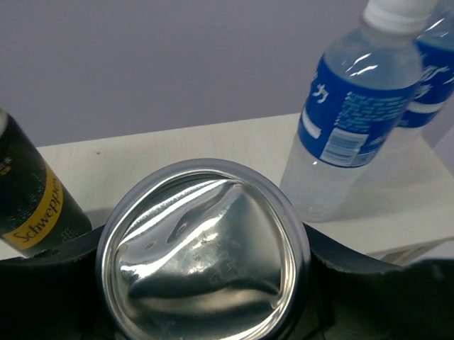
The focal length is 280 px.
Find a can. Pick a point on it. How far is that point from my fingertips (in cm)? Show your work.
Where the fingertips would meet: pixel (214, 204), depth ≈ 14.9 cm
Can: pixel (203, 254), depth ≈ 7.9 cm
Forward = object depth - fingertip depth = 7.9 - 14.9 = -7.0 cm
Right of the fingertips ≈ 0.0 cm
Down from the fingertips ≈ 0.6 cm
Straight-line distance = √(forward² + right² + down²) = √((-7.0)² + 0.0² + 0.6²) = 7.0 cm
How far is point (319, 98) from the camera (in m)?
0.187
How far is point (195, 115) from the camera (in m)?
0.514
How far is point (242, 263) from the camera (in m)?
0.078
